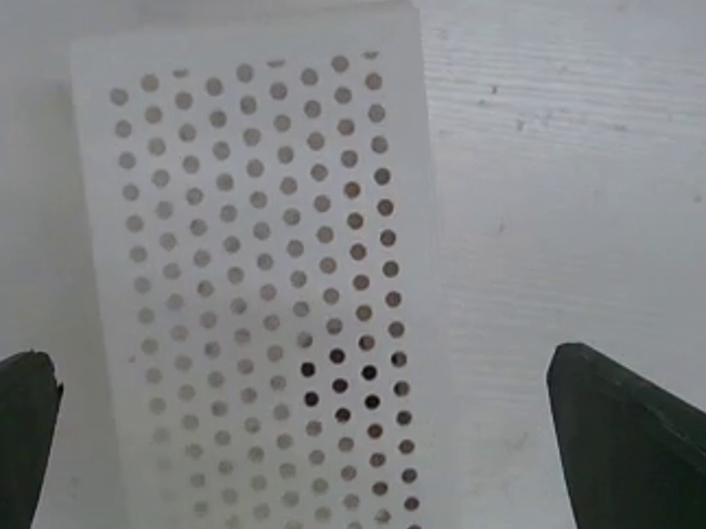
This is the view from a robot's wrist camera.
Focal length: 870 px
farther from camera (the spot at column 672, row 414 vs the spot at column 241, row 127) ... spot at column 241, row 127
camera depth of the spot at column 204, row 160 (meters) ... 0.246
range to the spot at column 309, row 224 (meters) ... 0.251
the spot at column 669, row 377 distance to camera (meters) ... 0.388
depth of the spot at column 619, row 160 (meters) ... 0.374
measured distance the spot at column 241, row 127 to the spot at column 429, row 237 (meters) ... 0.063
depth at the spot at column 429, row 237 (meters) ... 0.255
